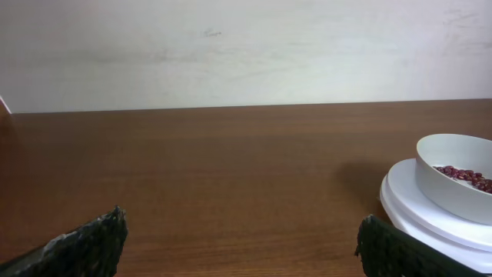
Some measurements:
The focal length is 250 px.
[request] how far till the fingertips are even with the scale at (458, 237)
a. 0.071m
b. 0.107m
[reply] b
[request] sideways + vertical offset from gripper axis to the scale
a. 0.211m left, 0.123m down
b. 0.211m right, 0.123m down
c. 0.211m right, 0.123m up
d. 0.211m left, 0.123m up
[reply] b
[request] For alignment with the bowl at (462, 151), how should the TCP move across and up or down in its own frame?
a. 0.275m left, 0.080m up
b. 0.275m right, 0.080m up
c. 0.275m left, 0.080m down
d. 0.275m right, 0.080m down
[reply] d
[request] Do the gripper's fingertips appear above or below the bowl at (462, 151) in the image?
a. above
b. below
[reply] b
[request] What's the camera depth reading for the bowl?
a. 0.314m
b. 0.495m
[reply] a
